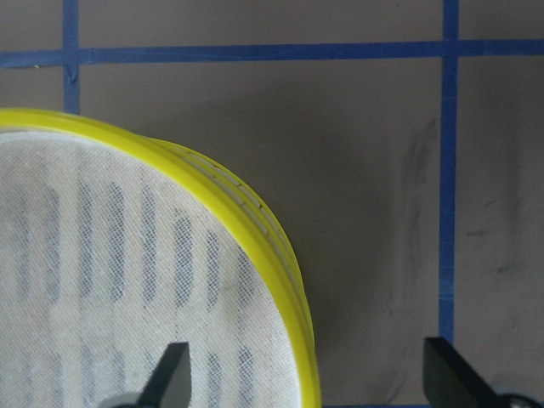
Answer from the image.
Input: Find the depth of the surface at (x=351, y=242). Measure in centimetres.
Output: 25.4cm.
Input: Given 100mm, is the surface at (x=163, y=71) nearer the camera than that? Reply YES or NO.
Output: NO.
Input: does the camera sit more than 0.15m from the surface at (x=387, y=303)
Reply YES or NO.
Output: YES.
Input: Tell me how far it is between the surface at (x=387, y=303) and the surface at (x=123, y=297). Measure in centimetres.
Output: 16.5cm.
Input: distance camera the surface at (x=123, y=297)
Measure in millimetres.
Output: 170mm.
